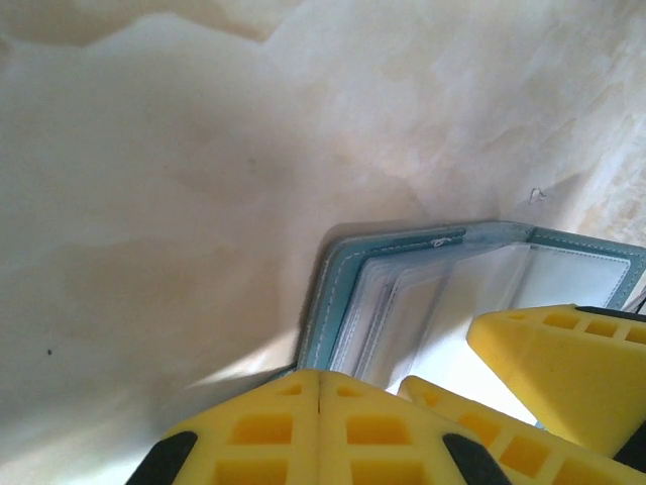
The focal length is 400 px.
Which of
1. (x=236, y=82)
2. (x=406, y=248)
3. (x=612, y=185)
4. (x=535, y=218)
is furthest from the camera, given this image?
(x=612, y=185)

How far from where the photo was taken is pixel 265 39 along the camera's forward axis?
0.064m

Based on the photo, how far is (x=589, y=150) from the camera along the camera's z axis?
0.170 metres

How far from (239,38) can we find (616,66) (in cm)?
15.4

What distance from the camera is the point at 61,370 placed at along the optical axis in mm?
70

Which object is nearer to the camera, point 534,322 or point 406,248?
point 406,248

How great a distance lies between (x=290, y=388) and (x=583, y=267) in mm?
146

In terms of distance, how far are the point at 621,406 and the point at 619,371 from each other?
0.012 m

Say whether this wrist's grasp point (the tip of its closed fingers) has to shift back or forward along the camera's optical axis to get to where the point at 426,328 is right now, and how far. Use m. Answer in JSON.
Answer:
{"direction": "forward", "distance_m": 0.047}

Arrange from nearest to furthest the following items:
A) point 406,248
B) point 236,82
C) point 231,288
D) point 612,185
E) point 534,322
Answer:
point 236,82
point 231,288
point 406,248
point 534,322
point 612,185

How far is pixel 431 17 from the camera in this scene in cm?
8.2

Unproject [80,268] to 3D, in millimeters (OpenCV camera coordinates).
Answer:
(-38, 4, 64)

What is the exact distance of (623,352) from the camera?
0.118 metres

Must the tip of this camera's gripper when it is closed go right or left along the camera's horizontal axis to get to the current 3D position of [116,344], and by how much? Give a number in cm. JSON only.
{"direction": "left", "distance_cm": 3.8}

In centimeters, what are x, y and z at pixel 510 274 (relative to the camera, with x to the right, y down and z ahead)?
(8.3, 1.2, 16.9)

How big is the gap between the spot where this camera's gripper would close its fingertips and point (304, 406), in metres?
0.021

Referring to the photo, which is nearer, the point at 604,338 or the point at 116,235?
the point at 116,235

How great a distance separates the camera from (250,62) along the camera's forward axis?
0.064 meters

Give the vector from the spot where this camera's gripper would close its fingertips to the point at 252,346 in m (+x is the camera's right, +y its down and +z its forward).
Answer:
(-0.017, -0.010, 0.004)

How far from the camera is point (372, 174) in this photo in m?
0.095

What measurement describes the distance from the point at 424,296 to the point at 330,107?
0.073 metres

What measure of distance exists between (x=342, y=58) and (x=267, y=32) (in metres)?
0.017

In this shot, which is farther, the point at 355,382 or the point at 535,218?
the point at 535,218

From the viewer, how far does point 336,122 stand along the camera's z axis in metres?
0.081

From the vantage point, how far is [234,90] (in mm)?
65

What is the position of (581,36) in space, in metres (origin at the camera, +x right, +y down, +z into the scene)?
(0.082, -0.065, 0.122)

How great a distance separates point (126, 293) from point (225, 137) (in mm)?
33
